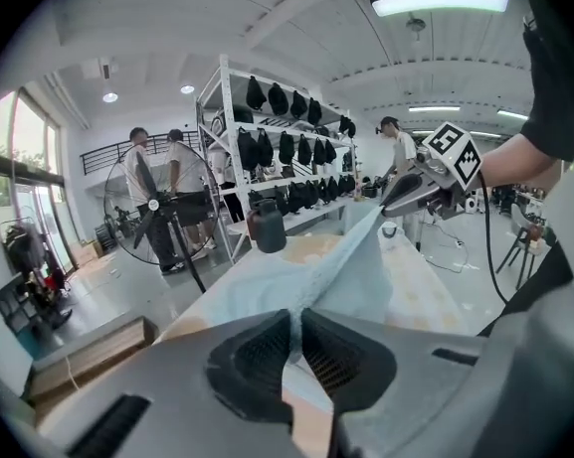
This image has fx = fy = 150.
Input: Estimate the camera's range to the spot at (x=200, y=116). I need it in cm. Just the number.
Output: 111.0
Input: The spot at (x=351, y=149) or the spot at (x=245, y=291): which one is farther away from the camera?
Output: spot at (x=351, y=149)
Input: quick q: the spot at (x=410, y=254) farther from cam than the spot at (x=176, y=175)? True or false?
Output: false
Input: depth from camera for the spot at (x=394, y=204)
I need it in cm. Just the number.
Output: 22.6
Input: Range to the spot at (x=288, y=148) in cm? Just the number.
Output: 111.3
Input: Distance from the spot at (x=176, y=175) to the spot at (x=200, y=116) in cm? Just the number.
Output: 77.8
